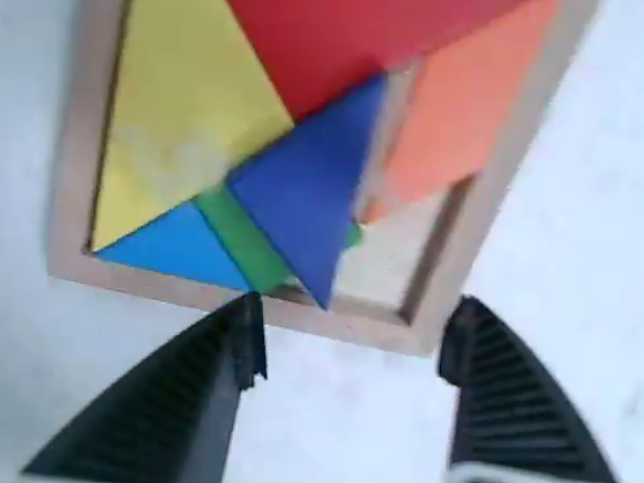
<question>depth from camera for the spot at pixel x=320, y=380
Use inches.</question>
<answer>8.3 inches</answer>
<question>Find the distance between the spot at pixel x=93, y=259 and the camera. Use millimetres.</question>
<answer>180 millimetres</answer>
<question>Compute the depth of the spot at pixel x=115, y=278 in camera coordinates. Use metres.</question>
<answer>0.183 metres</answer>
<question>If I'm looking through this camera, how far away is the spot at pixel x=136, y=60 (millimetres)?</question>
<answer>154 millimetres</answer>
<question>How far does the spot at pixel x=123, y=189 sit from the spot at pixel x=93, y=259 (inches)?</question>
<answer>1.1 inches</answer>
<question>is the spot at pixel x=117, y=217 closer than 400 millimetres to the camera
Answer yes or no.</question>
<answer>Yes</answer>
